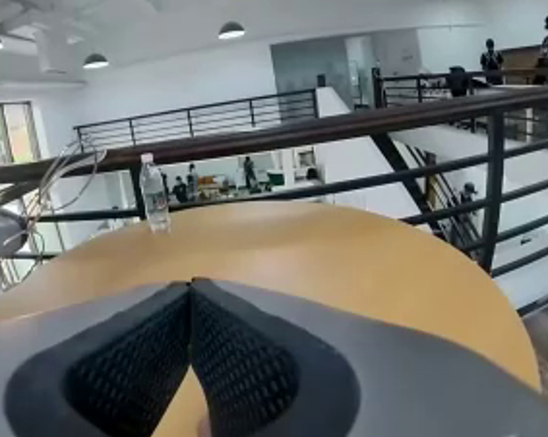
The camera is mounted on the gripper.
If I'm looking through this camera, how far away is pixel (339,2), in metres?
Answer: 5.32
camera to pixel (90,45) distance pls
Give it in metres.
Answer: 4.73
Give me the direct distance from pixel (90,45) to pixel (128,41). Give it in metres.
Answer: 0.93
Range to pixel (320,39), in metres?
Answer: 5.75
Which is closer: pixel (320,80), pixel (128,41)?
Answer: pixel (128,41)
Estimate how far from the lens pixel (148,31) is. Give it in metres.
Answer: 4.92
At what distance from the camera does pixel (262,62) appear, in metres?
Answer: 5.68
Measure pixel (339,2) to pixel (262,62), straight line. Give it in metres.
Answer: 2.22
